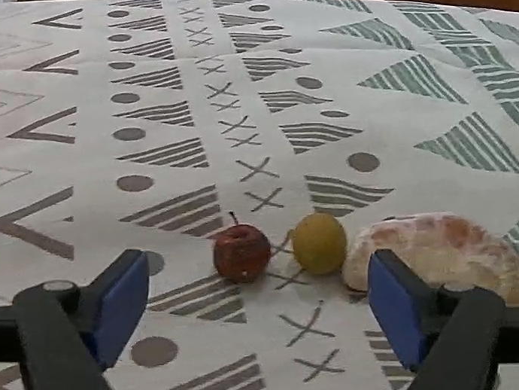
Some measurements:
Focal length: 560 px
Query: Give a pixel on the small red fruit, and its distance along the optical axis in cm. Write "missing" for anything that's not in the picture.
Result: (242, 254), 23.7 cm
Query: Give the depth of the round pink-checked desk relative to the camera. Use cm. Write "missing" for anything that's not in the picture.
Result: missing
